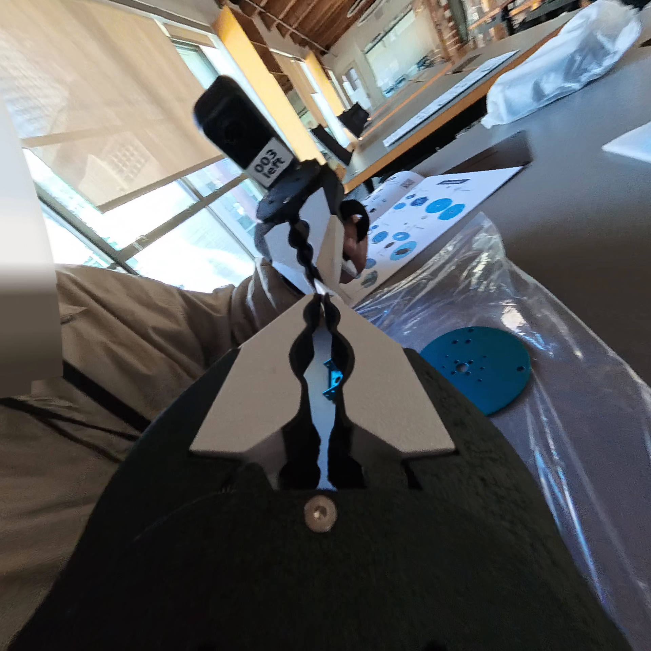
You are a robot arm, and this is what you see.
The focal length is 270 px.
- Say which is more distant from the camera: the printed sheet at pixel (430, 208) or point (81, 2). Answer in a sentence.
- Between the printed sheet at pixel (430, 208) and point (81, 2), the greater distance from the camera belongs to point (81, 2).
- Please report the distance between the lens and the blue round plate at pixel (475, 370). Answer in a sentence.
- The estimated depth of the blue round plate at pixel (475, 370) from the camera is 0.190 m.
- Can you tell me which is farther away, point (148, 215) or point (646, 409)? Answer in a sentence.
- Of the two, point (148, 215) and point (646, 409), the farther is point (148, 215).
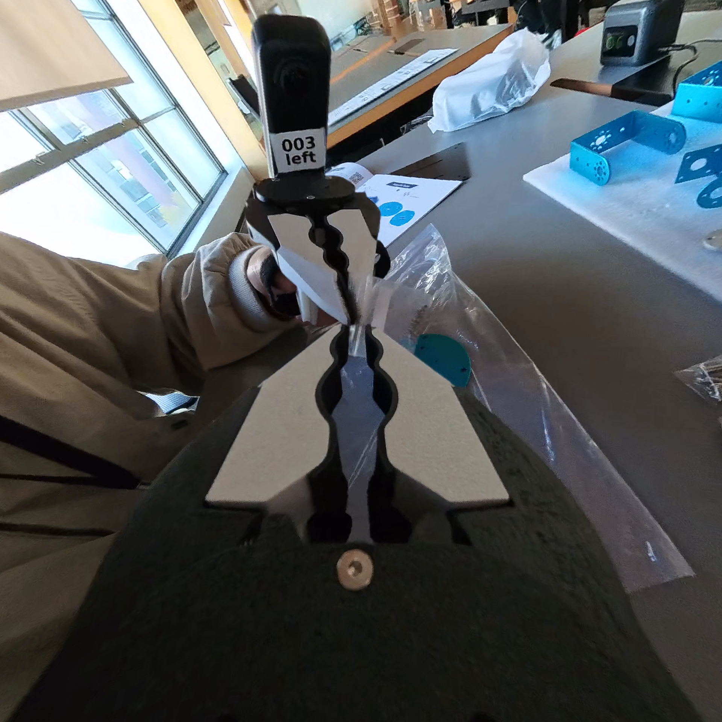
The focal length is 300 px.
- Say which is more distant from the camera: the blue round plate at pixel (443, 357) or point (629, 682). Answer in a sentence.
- Between the blue round plate at pixel (443, 357) and point (629, 682), the greater distance from the camera belongs to the blue round plate at pixel (443, 357).
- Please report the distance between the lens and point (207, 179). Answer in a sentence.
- The estimated depth of point (207, 179) from the camera is 3.849 m.
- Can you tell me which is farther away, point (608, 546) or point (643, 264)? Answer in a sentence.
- Of the two, point (608, 546) and point (643, 264), the farther is point (643, 264).
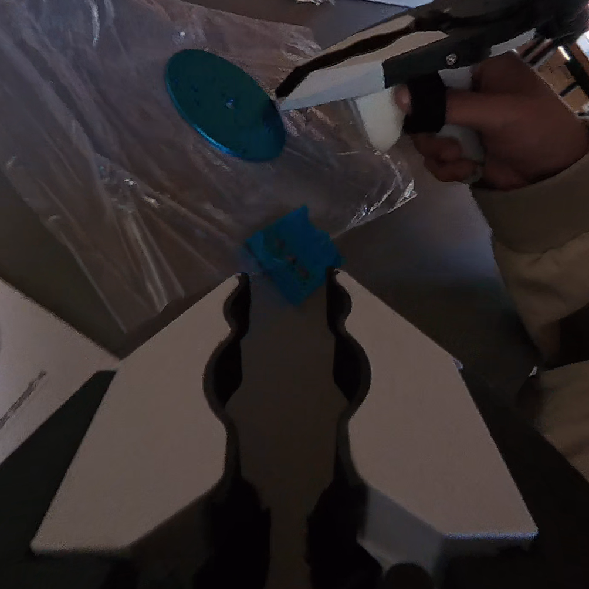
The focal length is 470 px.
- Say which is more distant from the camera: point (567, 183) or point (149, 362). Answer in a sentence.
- Between point (567, 183) and point (149, 362), the greater distance from the camera belongs to point (567, 183).
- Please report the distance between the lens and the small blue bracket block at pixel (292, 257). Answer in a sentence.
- The estimated depth of the small blue bracket block at pixel (292, 257) from the camera is 0.250 m.
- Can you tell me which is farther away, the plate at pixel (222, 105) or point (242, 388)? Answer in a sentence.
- Of the two, the plate at pixel (222, 105) and point (242, 388), the farther is the plate at pixel (222, 105).
